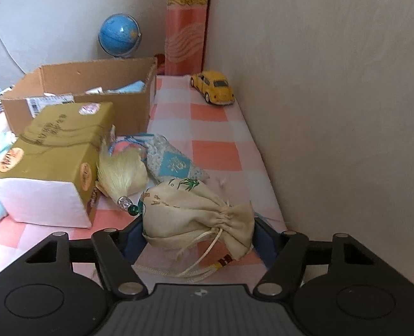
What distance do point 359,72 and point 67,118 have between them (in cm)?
25.9

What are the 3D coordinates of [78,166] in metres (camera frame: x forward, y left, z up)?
(0.161, 0.098, 0.001)

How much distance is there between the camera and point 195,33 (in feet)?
2.510

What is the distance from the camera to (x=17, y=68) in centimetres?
101.5

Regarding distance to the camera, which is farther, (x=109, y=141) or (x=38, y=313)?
(x=109, y=141)

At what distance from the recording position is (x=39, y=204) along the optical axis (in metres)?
0.159

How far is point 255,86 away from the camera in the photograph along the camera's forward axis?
0.322 metres

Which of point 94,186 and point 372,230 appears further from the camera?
point 94,186

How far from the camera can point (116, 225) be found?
0.634 feet

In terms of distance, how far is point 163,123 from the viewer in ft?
1.071

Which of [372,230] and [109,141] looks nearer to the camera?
[372,230]

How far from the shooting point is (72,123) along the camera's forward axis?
0.658 ft

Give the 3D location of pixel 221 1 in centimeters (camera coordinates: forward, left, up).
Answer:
(53.3, -4.1, 46.0)

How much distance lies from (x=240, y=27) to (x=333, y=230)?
0.377m

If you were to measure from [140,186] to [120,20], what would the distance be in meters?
1.016

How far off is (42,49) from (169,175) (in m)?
1.389

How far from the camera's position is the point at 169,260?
0.173 m
